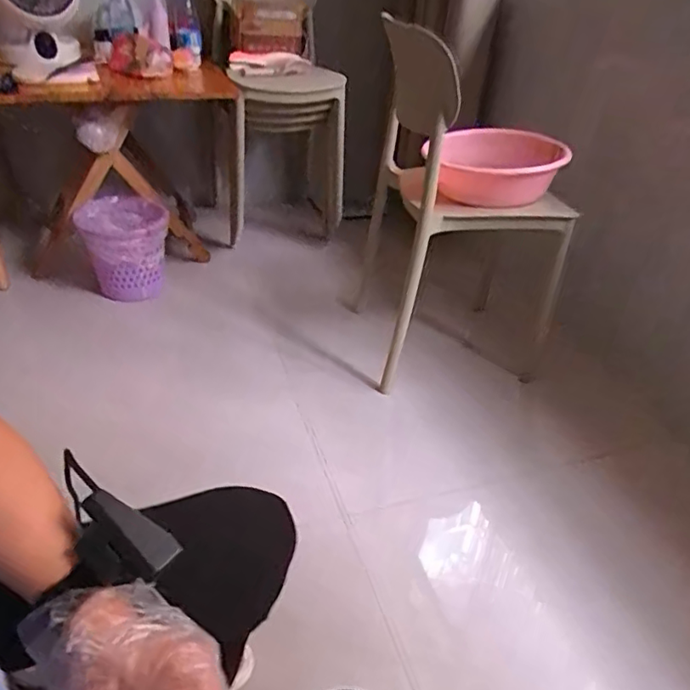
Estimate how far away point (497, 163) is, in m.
1.16
